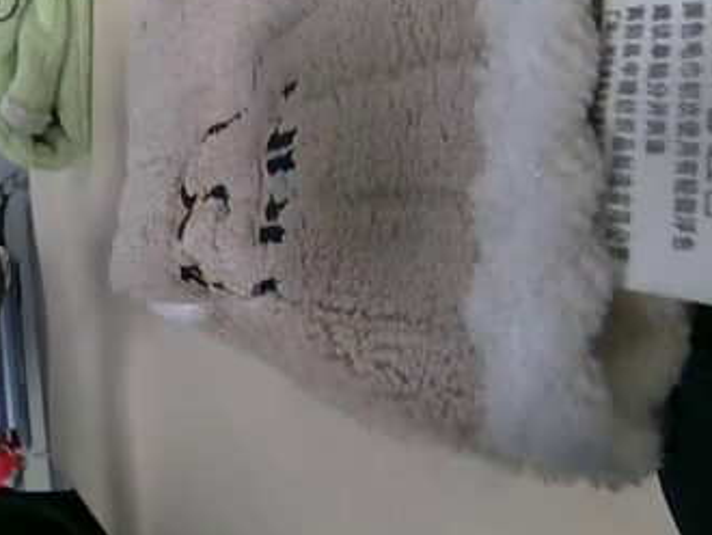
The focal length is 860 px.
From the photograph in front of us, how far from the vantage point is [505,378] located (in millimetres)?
74

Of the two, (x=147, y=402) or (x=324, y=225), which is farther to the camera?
(x=147, y=402)

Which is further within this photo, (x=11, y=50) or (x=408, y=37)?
(x=11, y=50)

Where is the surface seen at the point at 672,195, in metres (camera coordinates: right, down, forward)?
(0.024, -0.006, 0.069)

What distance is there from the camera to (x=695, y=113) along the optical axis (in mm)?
67

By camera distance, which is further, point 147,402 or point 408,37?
point 147,402

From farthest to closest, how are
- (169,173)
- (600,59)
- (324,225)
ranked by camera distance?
(169,173), (324,225), (600,59)

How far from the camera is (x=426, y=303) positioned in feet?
0.274

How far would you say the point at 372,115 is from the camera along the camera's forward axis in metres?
0.092

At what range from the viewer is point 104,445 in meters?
0.470

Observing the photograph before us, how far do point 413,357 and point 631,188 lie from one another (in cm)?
2.6

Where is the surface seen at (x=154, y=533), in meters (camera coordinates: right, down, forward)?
(-0.090, 0.119, 0.380)

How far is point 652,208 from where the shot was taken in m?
0.070

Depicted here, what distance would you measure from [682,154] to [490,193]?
0.60 inches

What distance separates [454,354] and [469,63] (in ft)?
0.087

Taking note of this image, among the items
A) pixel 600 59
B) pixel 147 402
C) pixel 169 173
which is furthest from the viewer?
pixel 147 402

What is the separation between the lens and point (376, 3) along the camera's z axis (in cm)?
9.1

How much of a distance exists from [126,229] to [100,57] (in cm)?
23.1

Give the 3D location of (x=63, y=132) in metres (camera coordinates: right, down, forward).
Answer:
(-0.150, -0.070, 0.420)

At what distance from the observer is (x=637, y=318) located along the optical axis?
7.4cm

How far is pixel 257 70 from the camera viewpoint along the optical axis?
0.393ft

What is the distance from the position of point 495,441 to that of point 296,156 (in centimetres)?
4.7
